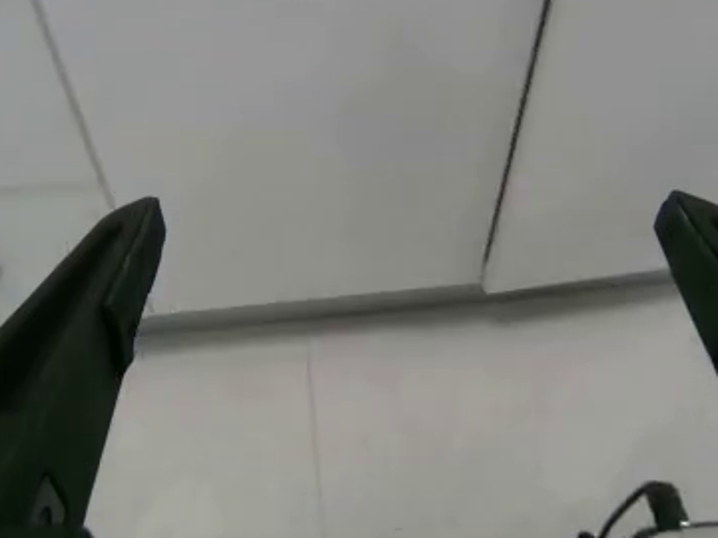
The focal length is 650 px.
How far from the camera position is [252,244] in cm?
68.0

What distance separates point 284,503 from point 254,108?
0.430 metres

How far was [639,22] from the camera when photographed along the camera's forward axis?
0.533 m

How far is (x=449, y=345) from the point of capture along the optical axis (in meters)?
0.849

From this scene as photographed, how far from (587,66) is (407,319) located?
41.5cm

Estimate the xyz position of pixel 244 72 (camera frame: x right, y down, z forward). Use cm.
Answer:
(-9.2, -15.8, 52.8)

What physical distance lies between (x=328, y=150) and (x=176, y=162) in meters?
0.136

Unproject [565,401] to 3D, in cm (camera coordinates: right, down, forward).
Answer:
(25.5, 16.4, 80.8)

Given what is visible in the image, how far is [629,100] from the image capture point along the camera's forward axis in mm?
597

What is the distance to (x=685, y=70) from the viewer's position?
579mm

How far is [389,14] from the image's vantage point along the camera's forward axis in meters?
0.505

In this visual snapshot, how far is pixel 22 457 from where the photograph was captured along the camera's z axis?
0.075 m

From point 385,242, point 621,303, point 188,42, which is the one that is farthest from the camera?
point 621,303

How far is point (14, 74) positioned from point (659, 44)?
1.736ft

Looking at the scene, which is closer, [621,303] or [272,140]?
[272,140]

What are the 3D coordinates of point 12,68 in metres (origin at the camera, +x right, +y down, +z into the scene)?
(-0.268, -0.155, 0.509)

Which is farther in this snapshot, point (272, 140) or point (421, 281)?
point (421, 281)

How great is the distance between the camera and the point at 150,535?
2.319 ft

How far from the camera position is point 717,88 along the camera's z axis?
0.600m

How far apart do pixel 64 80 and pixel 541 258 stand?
1.725ft

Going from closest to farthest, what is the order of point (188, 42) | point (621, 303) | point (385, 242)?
point (188, 42) → point (385, 242) → point (621, 303)

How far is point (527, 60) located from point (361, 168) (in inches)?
6.94

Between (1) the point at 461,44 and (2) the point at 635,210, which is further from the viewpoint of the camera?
(2) the point at 635,210
